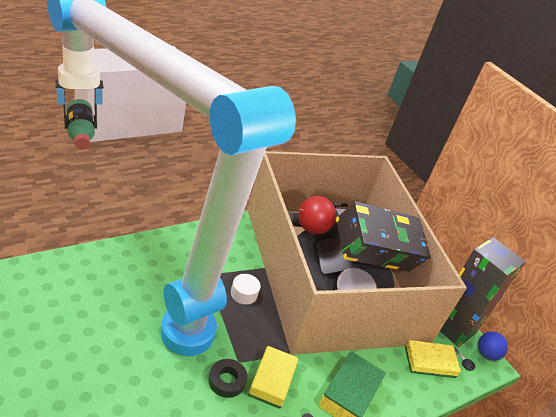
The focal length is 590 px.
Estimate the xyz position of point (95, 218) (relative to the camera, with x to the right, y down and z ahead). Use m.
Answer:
(-0.696, 0.038, 2.254)

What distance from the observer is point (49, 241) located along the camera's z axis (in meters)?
2.12

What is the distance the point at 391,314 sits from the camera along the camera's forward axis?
1077mm

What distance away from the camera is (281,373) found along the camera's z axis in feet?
3.33

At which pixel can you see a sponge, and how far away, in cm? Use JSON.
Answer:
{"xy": [352, 388], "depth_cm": 101.2}

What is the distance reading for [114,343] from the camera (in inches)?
40.25

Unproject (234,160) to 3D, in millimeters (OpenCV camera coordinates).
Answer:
(-55, -61, 754)

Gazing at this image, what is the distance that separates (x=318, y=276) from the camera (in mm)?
1225

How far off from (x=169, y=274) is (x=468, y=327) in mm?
598

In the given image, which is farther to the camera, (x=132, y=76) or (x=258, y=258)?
(x=132, y=76)

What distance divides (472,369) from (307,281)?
40.7cm

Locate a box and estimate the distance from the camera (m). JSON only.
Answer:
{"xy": [481, 288], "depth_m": 1.105}

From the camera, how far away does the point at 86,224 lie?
7.288 ft

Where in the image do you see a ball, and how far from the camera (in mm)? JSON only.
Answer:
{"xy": [493, 345], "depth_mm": 1152}

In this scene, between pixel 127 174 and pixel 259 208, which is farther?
pixel 127 174

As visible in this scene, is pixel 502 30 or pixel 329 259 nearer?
pixel 329 259

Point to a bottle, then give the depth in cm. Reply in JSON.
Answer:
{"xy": [80, 123], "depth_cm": 121.3}

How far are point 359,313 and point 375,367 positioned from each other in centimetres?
10.3

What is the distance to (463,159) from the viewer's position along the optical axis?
1580 mm

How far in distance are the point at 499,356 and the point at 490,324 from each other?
18.38 inches

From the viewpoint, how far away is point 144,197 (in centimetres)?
240.9
